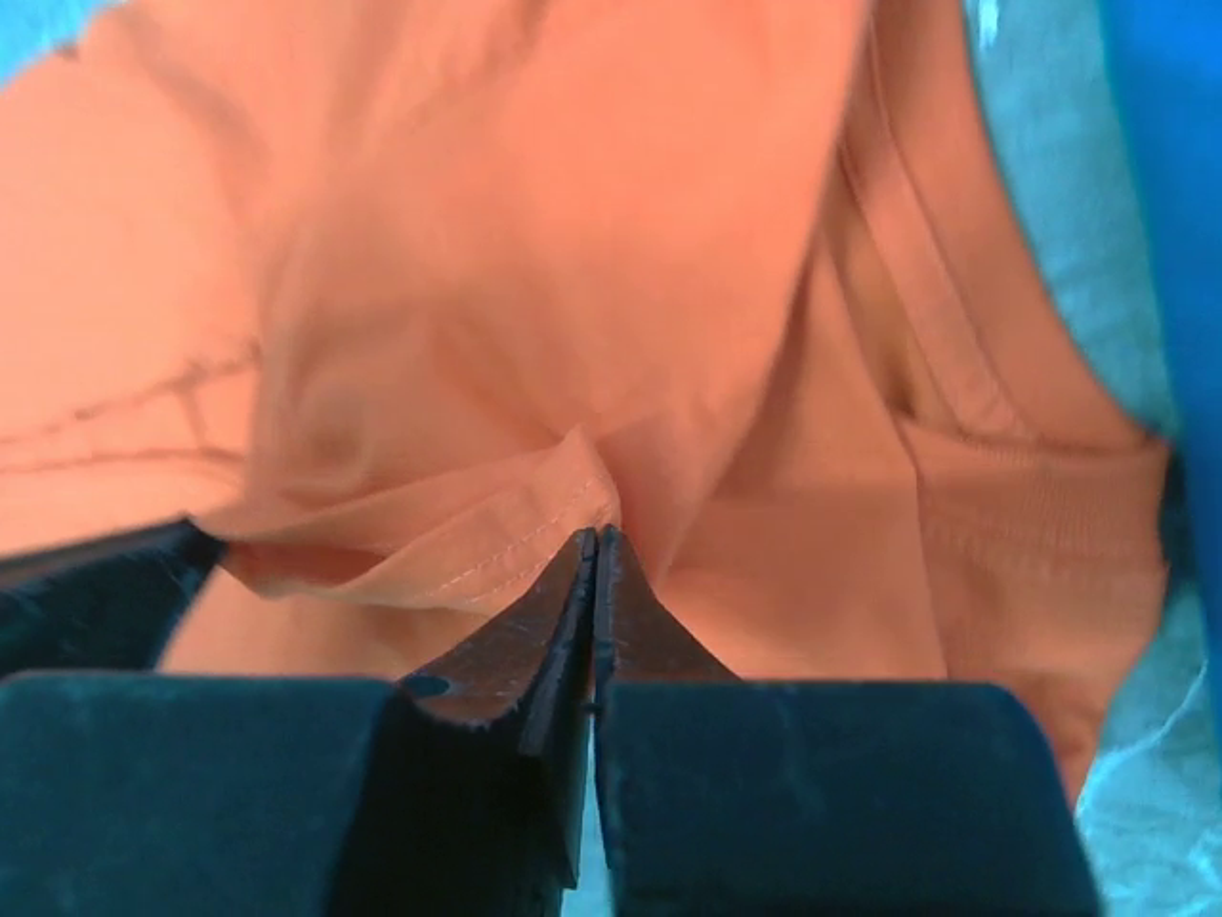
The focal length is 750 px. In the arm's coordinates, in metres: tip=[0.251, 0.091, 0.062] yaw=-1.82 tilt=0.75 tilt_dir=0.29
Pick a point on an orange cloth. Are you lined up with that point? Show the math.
Orange cloth: at (409, 291)
Going straight down, the gripper lands at: (665, 501)
Error right in the picture ≈ -0.075 m
Error up in the picture ≈ 0.047 m
Picture right, in the arm's axes = (cos(yaw), sin(yaw)) = (cos(-1.82), sin(-1.82)) = (-0.247, -0.969)
Picture up, in the arm's axes = (-sin(yaw), cos(yaw)) = (0.969, -0.247)
Move = error right * picture right + error up * picture up = -0.075 * (-0.247, -0.969) + 0.047 * (0.969, -0.247) = (0.064, 0.061) m
Goal = tip + move = (0.251, 0.091) + (0.064, 0.061) = (0.315, 0.152) m
Length of the move = sqrt(0.064^2 + 0.061^2) = 0.088 m
Lined up (within 0.02 m)? 0.088 >= 0.02, so no
